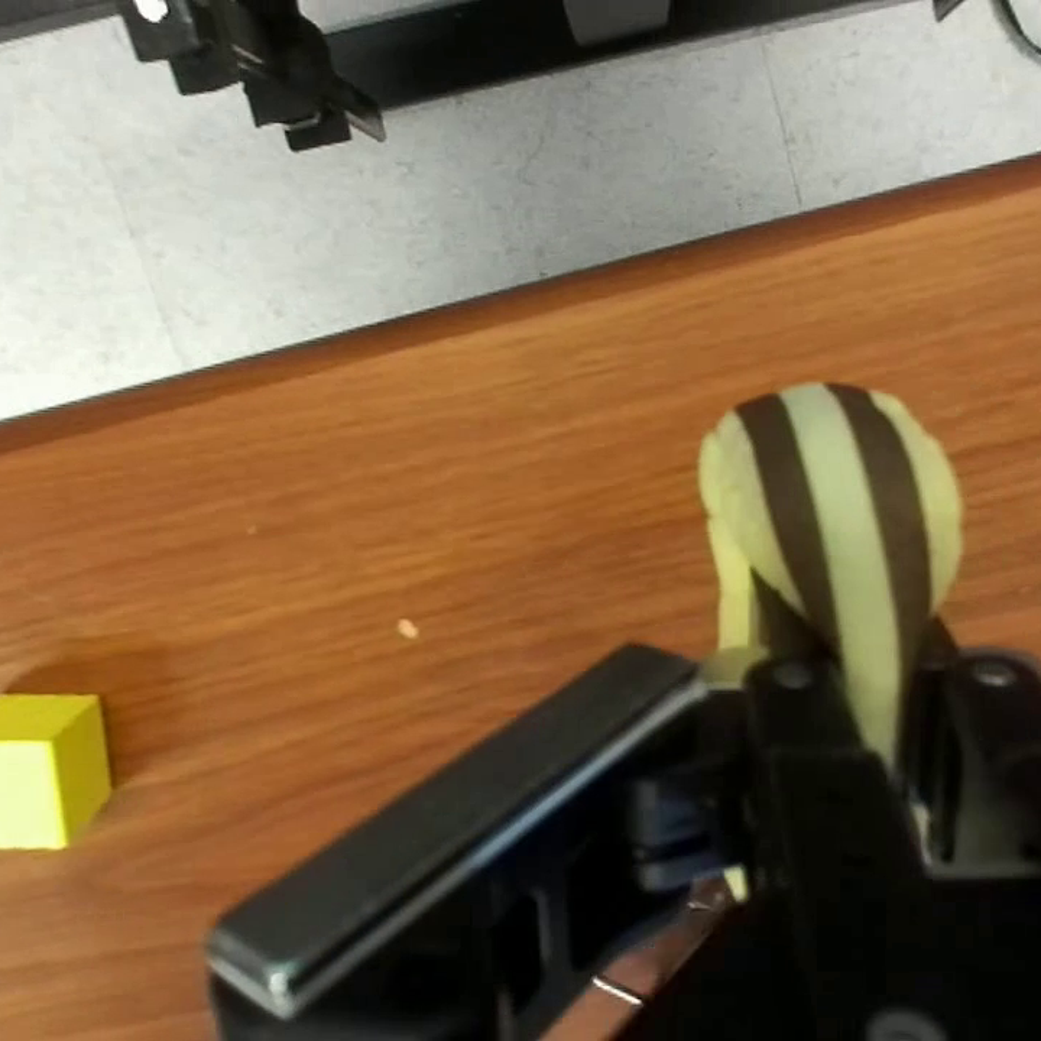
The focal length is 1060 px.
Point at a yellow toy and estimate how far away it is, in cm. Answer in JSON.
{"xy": [22, 756], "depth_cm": 27.0}
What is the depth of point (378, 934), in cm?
8.6
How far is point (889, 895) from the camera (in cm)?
8.5
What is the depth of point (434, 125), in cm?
99.6
